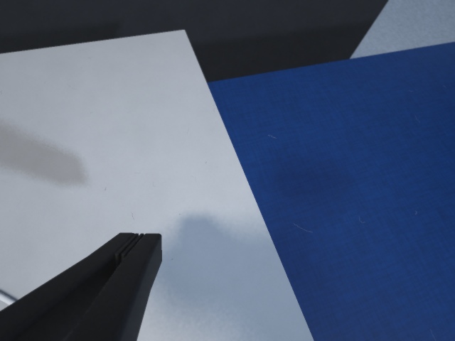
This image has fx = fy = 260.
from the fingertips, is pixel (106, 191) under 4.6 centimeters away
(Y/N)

N

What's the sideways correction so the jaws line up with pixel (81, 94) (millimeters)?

Measured sideways from the fingers, the position of pixel (81, 94) is 89 millimeters left.

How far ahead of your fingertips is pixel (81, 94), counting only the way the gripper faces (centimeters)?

In the pointing direction, the distance still to close between the jaws and pixel (81, 94) is 11.7 centimeters.

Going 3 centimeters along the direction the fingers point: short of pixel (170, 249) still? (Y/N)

Y

